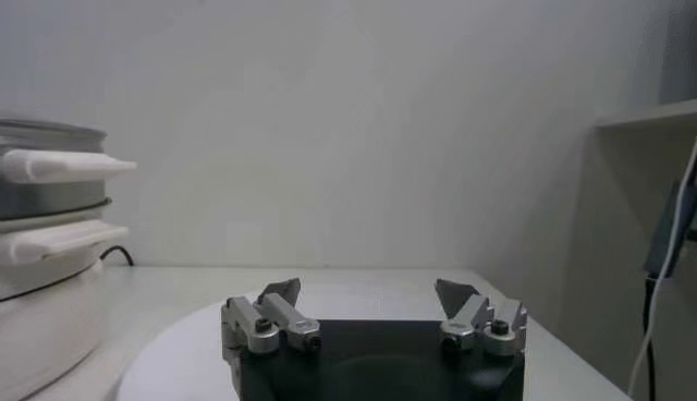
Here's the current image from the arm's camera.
What's the distance to the point at column 383, row 154 from the camera position? (Unit: millimetres) Answer in JSON.
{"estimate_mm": 638}
What's the distance to the steamer seen at column 49, row 251 from the camera position? (Unit: millimetres) Answer in JSON.
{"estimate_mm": 254}
What's the distance to the point at column 90, row 117 from the camera position? (Unit: millimetres) Answer in JSON.
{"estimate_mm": 618}
What's the distance to the point at column 430, row 239 from the camera position? (Unit: millimetres) Answer in JSON.
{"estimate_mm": 659}
What's the distance to the point at column 603, row 72 from the camera position? (Unit: millimetres) Answer in JSON.
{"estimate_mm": 634}
What's the distance to the point at column 65, row 333 from the camera position? (Unit: millimetres) Answer in JSON.
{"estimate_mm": 310}
If I'm looking through this camera, how far away is the point at column 118, row 131? (Unit: millimetres) Answer in JSON.
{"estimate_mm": 622}
